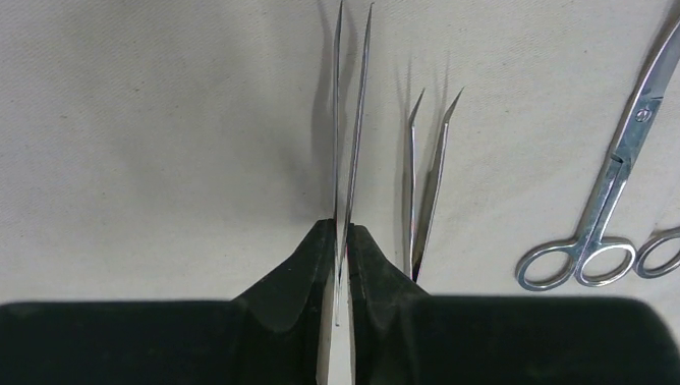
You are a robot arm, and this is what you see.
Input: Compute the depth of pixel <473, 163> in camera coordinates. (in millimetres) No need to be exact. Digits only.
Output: 149
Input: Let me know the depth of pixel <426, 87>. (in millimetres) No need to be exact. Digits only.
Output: 129
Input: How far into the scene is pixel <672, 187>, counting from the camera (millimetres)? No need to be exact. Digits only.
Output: 170
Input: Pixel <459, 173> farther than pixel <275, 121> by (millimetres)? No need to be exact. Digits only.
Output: 22
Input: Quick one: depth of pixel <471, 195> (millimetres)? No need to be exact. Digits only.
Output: 158
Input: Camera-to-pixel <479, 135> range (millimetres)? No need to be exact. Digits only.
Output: 142
